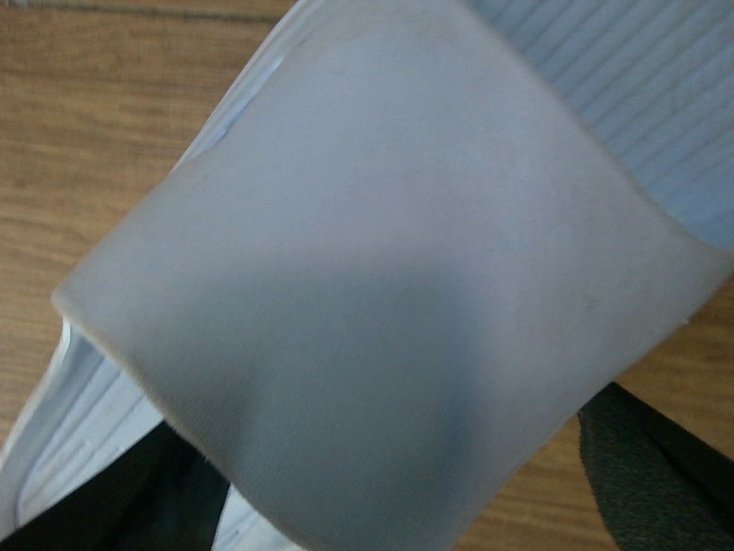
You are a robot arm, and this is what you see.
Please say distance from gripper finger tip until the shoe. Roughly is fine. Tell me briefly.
Distance is 4 cm.
